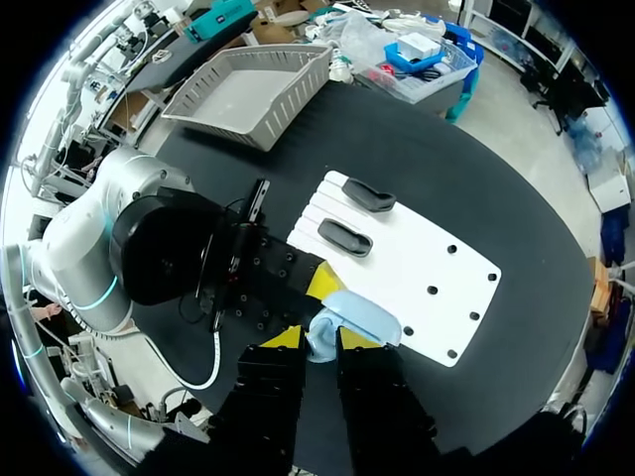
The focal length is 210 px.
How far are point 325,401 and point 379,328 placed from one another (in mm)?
245

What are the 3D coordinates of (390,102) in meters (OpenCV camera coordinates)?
(0.122, -0.261, 0.292)

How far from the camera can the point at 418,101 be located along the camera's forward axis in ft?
1.356

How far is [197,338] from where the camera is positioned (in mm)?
304

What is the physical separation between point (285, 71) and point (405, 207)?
16.16 inches

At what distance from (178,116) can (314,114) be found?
0.943ft

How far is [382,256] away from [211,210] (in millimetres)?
203

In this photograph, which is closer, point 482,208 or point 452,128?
point 482,208

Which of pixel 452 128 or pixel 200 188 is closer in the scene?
pixel 452 128

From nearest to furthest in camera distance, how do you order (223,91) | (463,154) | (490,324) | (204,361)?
(490,324) → (463,154) → (204,361) → (223,91)

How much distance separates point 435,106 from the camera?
465 mm

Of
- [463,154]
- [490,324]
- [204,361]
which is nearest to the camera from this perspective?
[490,324]

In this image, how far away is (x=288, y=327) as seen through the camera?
13.5cm

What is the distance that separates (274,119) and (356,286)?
274 millimetres

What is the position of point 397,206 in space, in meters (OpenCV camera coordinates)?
(0.100, -0.056, 0.261)

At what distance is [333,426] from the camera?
0.806 feet

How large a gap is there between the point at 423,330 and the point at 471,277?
3.92 inches

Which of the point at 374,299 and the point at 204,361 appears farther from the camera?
the point at 204,361

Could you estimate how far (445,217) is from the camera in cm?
25.5

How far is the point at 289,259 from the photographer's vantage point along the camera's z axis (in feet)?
0.426

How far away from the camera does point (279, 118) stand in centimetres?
28.2

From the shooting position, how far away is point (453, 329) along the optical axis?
228 mm

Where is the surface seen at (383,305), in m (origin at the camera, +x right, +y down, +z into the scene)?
(0.078, 0.072, 0.251)
